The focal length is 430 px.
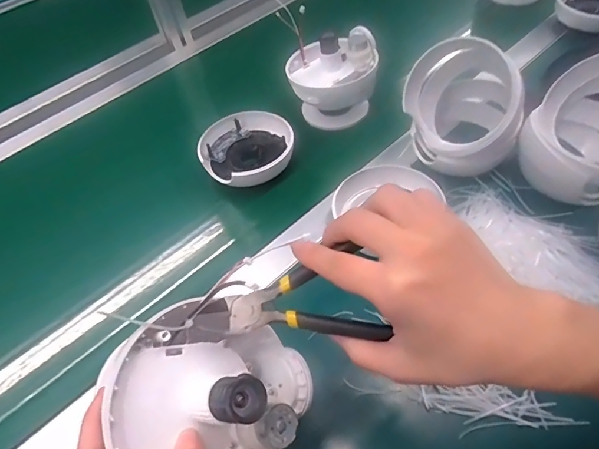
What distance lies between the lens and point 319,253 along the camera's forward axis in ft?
0.789

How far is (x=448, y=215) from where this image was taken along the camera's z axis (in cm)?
23.0

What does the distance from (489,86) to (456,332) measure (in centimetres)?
42.2

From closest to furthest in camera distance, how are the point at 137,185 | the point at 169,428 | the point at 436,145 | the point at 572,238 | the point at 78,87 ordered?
1. the point at 169,428
2. the point at 572,238
3. the point at 436,145
4. the point at 78,87
5. the point at 137,185

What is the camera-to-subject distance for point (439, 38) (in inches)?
33.92

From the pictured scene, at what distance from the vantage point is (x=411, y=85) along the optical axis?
496 millimetres

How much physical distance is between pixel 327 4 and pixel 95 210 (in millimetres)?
690

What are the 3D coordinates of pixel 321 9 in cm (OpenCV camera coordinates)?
(4.4, -43.7, 87.5)

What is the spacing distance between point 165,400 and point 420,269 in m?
0.162

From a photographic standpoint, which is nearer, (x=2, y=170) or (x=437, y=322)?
(x=437, y=322)

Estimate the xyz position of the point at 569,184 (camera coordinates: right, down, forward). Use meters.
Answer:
(0.276, -0.041, 0.441)

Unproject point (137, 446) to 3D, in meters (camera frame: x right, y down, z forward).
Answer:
(-0.086, 0.118, 0.228)

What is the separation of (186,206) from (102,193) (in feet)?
0.631

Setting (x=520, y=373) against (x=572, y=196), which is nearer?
(x=520, y=373)

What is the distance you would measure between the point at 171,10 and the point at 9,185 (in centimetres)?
52.3

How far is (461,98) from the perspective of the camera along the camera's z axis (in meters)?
0.558

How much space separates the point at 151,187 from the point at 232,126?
53.9cm

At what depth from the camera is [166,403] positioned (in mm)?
247

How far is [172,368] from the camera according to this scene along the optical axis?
0.254 metres

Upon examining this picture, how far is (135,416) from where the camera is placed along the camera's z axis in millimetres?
232

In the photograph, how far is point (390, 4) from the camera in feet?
2.763

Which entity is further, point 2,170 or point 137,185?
point 137,185

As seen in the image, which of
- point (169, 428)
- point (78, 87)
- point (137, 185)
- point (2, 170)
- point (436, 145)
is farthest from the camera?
point (137, 185)
